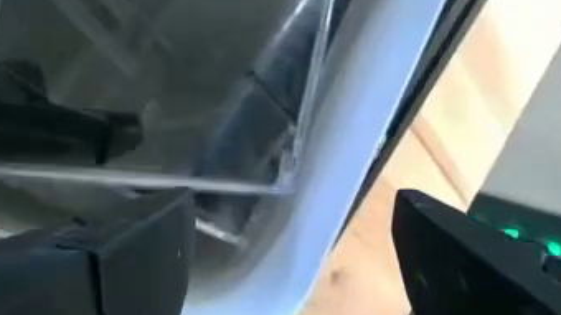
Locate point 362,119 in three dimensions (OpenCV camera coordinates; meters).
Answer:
(0.025, -0.012, 0.164)

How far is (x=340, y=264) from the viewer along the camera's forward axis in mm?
298

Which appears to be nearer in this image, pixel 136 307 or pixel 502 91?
pixel 136 307

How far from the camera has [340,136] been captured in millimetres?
167

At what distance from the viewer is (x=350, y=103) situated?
170 mm

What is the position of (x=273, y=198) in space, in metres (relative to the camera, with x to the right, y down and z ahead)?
(-0.003, 0.013, 0.177)

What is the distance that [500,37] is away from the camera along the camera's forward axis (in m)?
0.36

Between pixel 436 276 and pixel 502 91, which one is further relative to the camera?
pixel 502 91

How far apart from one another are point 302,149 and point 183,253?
0.09 meters

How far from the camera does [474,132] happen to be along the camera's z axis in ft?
1.18

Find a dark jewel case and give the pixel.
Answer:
[70,17]

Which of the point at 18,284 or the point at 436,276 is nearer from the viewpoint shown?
the point at 18,284

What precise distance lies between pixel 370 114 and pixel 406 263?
69mm

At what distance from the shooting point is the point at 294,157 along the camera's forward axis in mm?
178

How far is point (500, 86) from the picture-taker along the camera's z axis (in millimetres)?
369

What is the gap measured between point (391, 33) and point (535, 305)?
117mm

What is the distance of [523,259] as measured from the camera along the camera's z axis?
0.247 ft

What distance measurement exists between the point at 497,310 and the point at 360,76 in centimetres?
10.8
